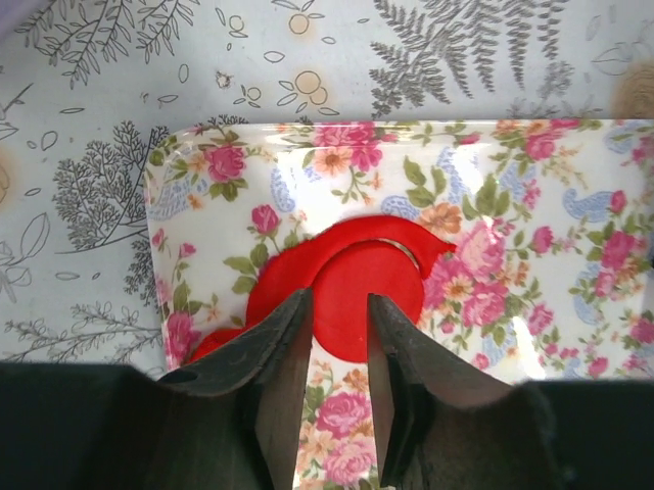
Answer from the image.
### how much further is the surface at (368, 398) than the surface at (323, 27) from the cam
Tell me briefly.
5.0 cm, approximately.

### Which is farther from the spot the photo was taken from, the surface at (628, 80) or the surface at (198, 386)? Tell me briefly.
Probably the surface at (628, 80).

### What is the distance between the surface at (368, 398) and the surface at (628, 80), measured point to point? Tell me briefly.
23.0 cm

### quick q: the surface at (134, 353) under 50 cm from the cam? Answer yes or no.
Yes.

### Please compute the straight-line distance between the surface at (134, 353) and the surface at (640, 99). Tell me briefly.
approx 30.3 cm

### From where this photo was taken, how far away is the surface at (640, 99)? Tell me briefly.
The depth is 24.3 cm.

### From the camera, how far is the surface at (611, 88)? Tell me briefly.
It's roughly 23.7 cm from the lens.

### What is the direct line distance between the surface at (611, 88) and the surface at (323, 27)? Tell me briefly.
I'd say 16.6 cm.

